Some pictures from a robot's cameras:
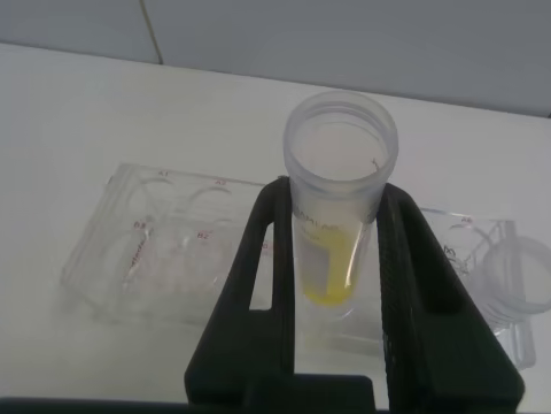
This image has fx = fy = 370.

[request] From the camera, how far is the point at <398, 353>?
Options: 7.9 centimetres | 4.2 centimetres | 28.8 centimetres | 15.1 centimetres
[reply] 7.9 centimetres
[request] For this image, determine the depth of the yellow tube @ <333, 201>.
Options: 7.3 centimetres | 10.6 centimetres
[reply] 10.6 centimetres
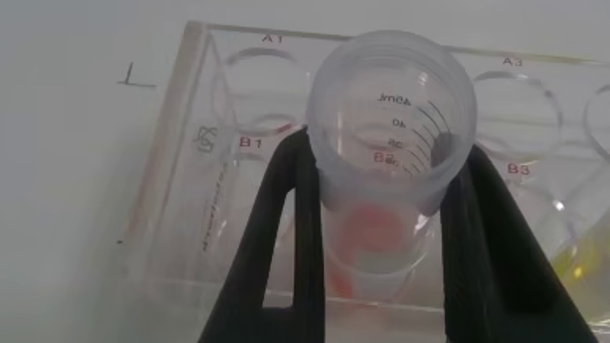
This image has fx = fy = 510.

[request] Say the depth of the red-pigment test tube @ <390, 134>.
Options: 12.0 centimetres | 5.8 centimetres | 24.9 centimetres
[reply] 12.0 centimetres
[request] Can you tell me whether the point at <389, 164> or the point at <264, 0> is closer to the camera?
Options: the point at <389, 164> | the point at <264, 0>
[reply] the point at <389, 164>
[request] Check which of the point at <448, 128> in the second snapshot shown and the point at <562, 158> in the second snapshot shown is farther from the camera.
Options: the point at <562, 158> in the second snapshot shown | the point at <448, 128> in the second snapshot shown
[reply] the point at <562, 158> in the second snapshot shown
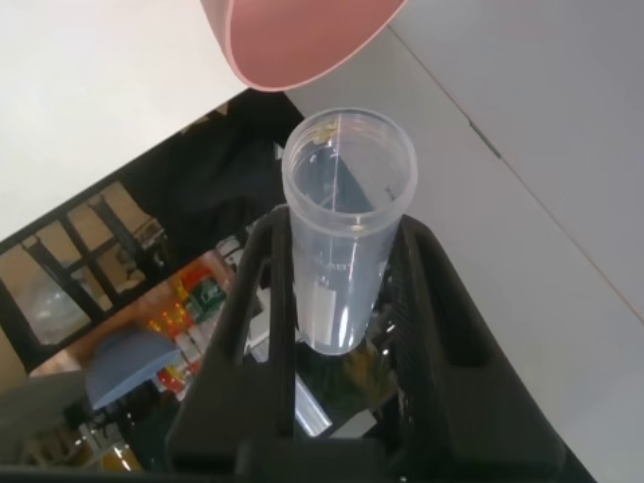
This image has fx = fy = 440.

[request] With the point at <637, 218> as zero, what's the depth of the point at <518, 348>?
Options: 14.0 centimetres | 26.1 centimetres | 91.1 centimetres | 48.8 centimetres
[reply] 26.1 centimetres
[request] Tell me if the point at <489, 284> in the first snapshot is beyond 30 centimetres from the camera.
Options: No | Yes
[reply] No
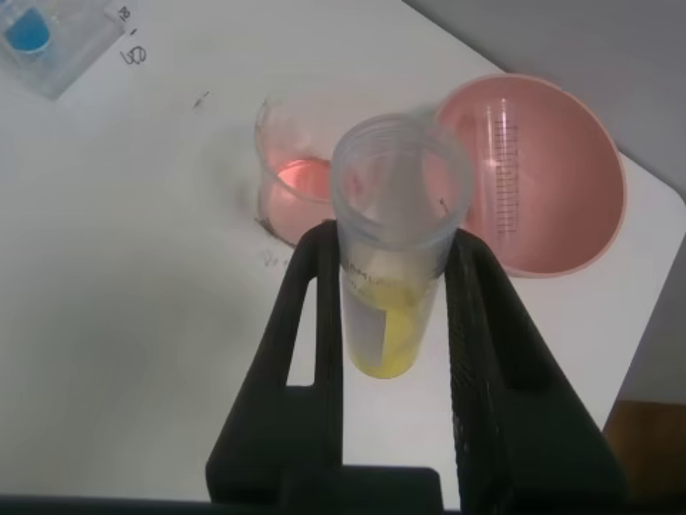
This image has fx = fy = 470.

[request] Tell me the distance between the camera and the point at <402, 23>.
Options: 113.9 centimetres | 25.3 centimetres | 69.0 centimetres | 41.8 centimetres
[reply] 41.8 centimetres
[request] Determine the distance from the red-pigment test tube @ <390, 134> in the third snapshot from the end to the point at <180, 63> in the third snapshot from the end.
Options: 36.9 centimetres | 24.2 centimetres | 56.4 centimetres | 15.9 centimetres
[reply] 15.9 centimetres
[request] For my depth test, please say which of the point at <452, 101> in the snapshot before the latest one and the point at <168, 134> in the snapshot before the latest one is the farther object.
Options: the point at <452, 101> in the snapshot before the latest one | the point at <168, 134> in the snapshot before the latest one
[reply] the point at <452, 101> in the snapshot before the latest one
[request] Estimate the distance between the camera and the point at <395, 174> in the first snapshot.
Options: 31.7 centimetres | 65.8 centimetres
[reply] 31.7 centimetres
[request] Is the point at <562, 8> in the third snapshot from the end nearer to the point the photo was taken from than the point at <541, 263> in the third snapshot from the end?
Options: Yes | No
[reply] No
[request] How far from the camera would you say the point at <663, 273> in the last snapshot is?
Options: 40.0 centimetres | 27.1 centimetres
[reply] 40.0 centimetres
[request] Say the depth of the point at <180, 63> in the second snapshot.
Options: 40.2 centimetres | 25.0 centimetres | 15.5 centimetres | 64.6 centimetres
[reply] 25.0 centimetres
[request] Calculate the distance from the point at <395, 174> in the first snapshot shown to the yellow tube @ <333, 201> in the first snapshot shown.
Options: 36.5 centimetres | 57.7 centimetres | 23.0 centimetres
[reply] 23.0 centimetres
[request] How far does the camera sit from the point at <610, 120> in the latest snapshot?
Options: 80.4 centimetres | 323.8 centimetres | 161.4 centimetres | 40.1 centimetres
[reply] 40.1 centimetres
